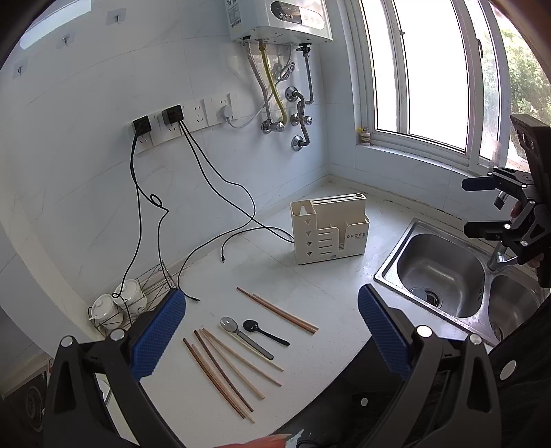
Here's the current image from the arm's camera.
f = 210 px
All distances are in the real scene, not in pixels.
how far apart the point at 182,187 and the point at 258,222
No need to be exact.
Answer:
13 inches.
Please report the distance between the lens and the point at 258,222. No need to be exact.
Answer:
32 inches.
farther from camera: the point at 100,226 than the point at 436,208?
Answer:
No.
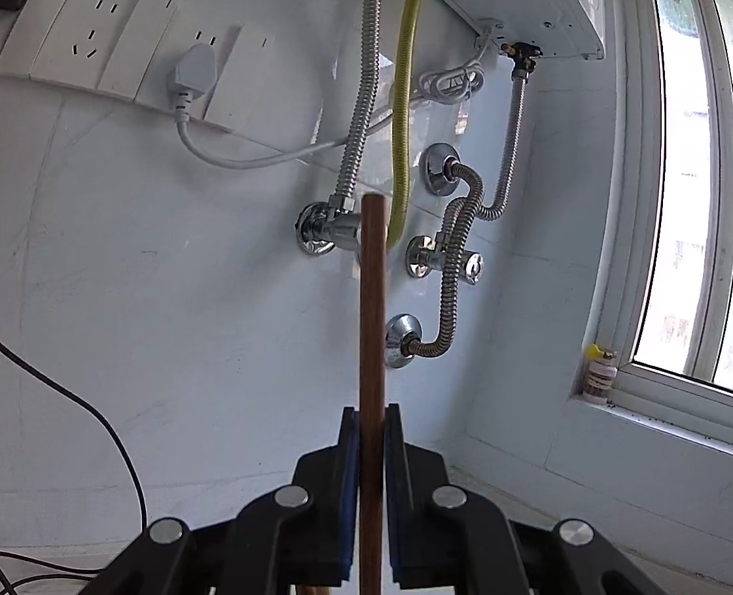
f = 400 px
how far apart the point at 580,183 and the point at 159,508
No need to be exact.
Answer:
26 inches.
Please report the distance between the lens and the point at 492,11. No need to be exact.
Answer:
15 inches.
farther from camera: the point at 159,508 than the point at 550,344?
Answer:
No.
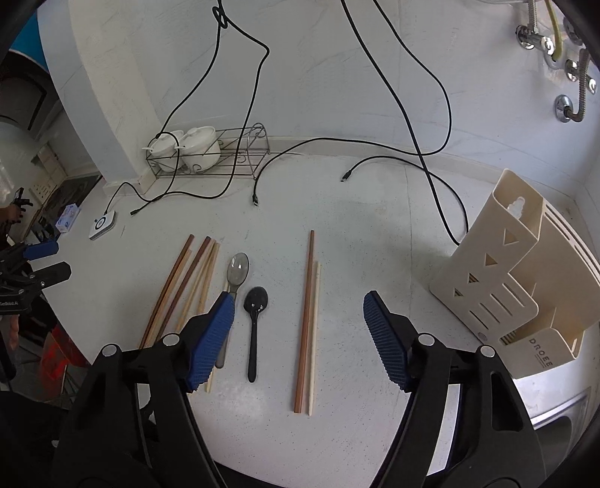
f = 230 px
how far apart the point at 102,270 and the point at 302,293
No need to be exact.
Answer:
17 inches.
Please report the distance between the lens and the point at 464,153. No need to be exact.
Answer:
14 inches.
farther from camera: the point at 302,293 than the point at 200,160?
Answer:
No.
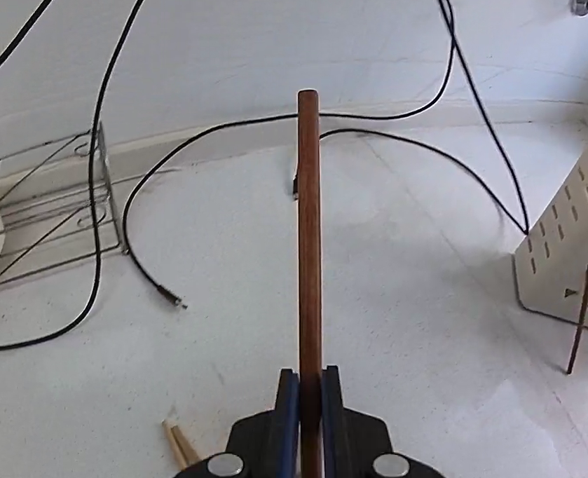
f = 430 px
how far apart the point at 40,376 and the point at 565,476
No need to be exact.
Answer:
17 inches.
Please report the distance between the lens and the point at 362,130. No need to be exact.
Answer:
20 inches.
farther from camera: the point at 26,469 than the point at 565,476?
Answer:
No.
